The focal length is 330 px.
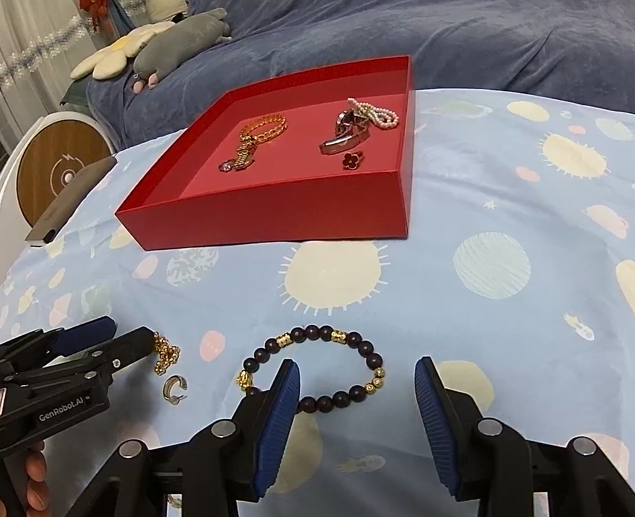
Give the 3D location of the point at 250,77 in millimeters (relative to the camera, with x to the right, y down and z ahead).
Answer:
(-199, -508, 811)

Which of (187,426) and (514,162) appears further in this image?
(514,162)

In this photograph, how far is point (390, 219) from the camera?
187mm

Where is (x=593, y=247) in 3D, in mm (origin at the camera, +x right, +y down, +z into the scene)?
(168, -10, 149)

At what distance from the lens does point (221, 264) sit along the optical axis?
0.761 feet

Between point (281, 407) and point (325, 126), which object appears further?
point (325, 126)

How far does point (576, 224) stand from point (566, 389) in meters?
0.114

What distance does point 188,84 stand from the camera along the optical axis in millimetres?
888

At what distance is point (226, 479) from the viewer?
60 millimetres

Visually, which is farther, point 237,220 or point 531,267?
point 237,220

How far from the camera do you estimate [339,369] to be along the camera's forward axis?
0.155 metres

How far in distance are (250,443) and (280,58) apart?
2.985 ft

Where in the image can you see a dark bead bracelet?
(318,366)

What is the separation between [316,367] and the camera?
0.160 metres

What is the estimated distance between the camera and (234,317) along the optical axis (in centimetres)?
19.6

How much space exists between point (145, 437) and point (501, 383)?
199 mm

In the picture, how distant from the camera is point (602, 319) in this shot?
122mm

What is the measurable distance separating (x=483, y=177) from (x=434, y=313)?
0.120 metres
